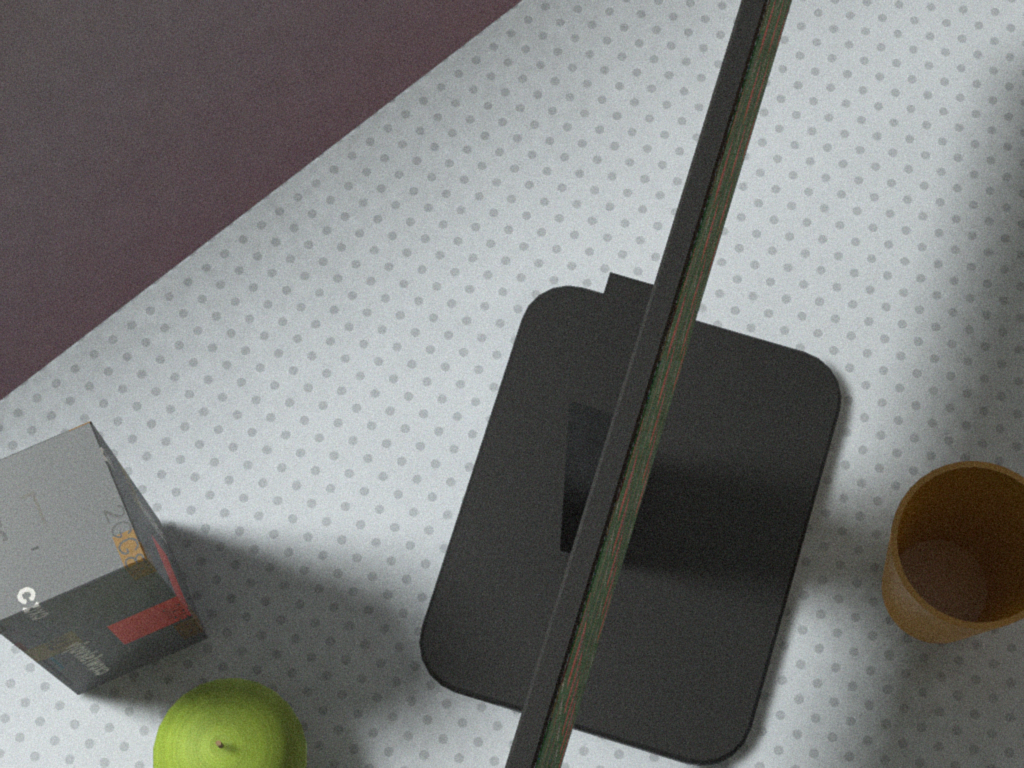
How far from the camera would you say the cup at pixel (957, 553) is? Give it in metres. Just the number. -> 1.127
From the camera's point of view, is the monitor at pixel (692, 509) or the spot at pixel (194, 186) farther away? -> spot at pixel (194, 186)
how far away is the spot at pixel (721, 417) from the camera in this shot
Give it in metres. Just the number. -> 1.142
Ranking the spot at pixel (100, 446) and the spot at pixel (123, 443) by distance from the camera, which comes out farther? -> spot at pixel (123, 443)
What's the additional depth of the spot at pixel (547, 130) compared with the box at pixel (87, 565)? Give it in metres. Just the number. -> 0.260
